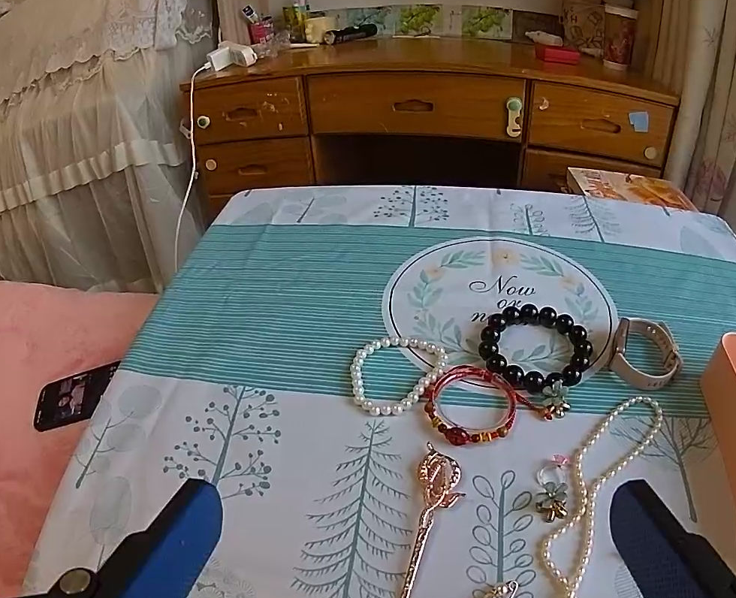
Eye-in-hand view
the surface at 623,176 camera depth (metres) = 0.805
lens-to-surface at 134,302 distance (metres) = 0.673
the surface at 728,79 depth estimate (metres) = 0.673
the surface at 279,197 minus the surface at 686,469 depth (metres) = 0.337
camera depth of the surface at 23,234 (metres) = 1.279
distance the surface at 279,197 to the surface at 23,234 (metres) = 1.306
sensor-to-surface at 389,80 distance (metres) = 0.942
